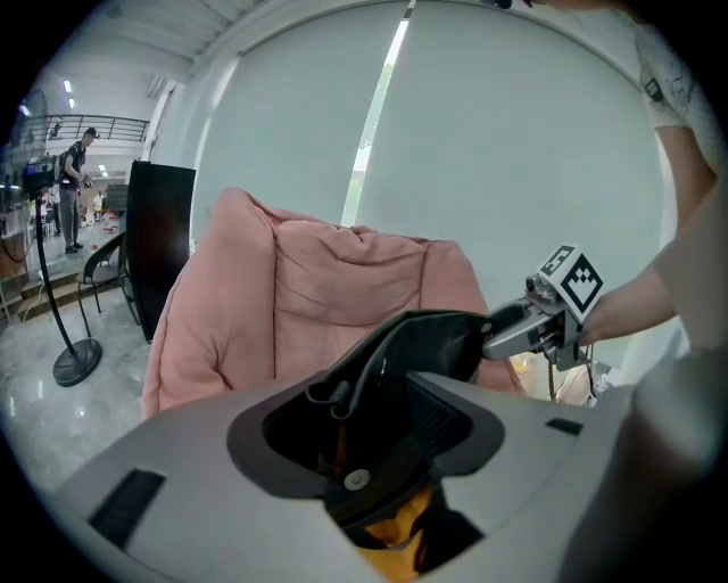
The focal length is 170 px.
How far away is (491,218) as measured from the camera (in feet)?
1.799

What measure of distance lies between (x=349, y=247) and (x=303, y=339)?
0.211 meters

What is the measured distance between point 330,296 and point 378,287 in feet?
0.359

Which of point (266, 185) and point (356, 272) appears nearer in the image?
point (356, 272)

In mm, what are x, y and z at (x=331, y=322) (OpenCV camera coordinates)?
(-74, 69, 359)

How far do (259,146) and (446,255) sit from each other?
1.239 metres

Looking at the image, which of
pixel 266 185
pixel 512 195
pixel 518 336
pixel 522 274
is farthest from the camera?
pixel 266 185

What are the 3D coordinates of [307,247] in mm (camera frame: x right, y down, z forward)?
(-114, -84, 319)

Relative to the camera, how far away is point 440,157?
0.550m

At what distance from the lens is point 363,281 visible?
367 millimetres

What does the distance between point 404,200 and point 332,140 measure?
1.542 ft

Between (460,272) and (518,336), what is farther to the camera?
(460,272)

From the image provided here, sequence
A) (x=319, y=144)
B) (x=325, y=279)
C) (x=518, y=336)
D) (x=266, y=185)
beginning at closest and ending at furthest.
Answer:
(x=518, y=336) → (x=325, y=279) → (x=319, y=144) → (x=266, y=185)

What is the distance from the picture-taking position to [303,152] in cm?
71.2

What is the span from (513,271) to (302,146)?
1.154 meters

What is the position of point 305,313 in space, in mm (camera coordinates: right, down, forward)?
(-120, 46, 326)

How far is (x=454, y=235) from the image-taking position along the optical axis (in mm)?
615

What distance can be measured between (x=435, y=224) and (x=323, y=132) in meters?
0.709

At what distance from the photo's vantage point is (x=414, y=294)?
44.3 cm

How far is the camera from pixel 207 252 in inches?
7.65

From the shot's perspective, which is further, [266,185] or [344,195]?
[266,185]

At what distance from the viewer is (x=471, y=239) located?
0.596 m

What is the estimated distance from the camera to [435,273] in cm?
45.2
